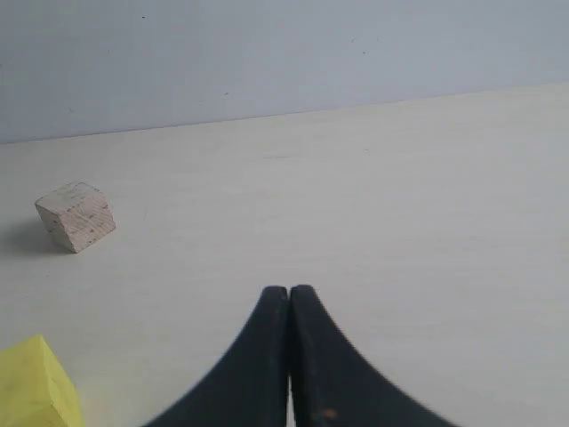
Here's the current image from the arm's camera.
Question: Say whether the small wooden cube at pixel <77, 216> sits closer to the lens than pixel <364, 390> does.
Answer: nope

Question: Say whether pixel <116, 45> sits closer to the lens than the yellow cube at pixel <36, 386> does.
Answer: nope

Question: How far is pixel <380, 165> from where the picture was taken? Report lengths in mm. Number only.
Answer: 530

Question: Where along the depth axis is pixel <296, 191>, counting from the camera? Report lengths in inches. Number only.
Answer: 19.6

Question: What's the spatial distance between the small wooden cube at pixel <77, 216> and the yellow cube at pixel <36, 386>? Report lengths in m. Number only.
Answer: 0.222

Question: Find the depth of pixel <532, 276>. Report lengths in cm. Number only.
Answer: 35.8

